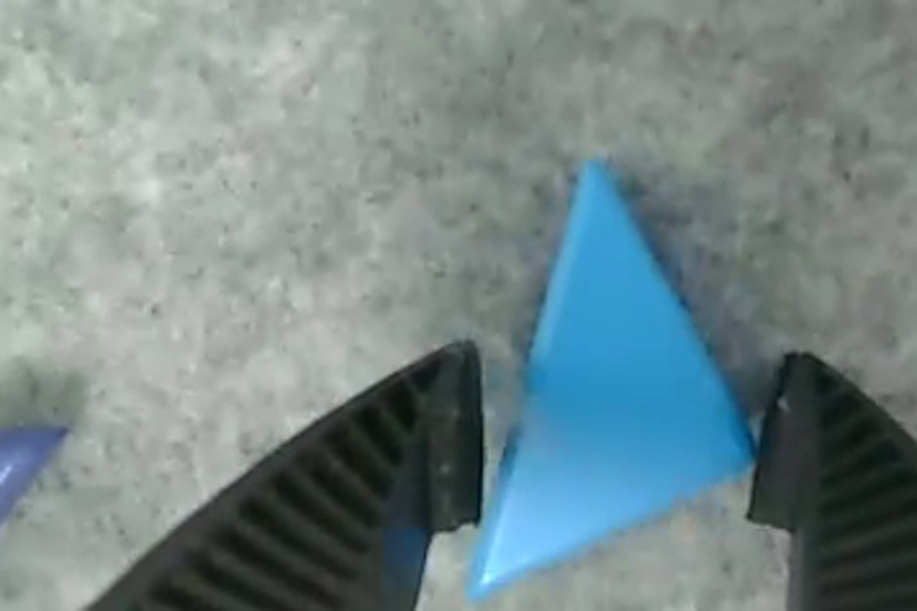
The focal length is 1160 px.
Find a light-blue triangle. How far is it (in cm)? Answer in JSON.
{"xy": [615, 386], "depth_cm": 11.6}
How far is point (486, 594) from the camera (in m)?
0.128
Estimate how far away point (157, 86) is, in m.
0.125
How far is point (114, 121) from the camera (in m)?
0.126
